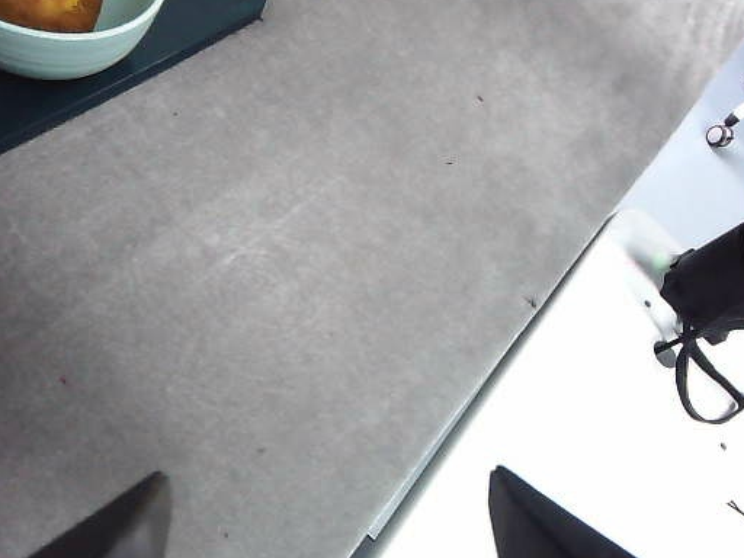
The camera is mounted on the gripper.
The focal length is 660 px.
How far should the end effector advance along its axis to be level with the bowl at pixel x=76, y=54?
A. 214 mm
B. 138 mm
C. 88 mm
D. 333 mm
A. 214 mm
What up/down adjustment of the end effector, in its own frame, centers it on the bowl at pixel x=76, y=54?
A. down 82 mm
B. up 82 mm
B. up 82 mm
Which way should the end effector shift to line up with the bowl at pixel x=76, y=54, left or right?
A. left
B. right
A. left
